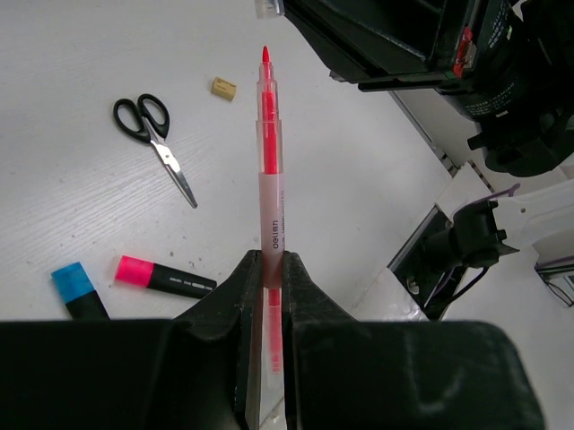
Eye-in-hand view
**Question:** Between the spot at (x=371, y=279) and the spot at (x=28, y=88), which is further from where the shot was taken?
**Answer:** Looks like the spot at (x=371, y=279).

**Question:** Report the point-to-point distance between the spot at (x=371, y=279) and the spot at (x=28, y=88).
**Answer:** About 492 mm apart.

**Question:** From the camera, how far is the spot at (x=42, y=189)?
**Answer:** Estimated at 351 mm.

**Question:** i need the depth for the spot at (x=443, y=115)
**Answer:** Depth: 750 mm.

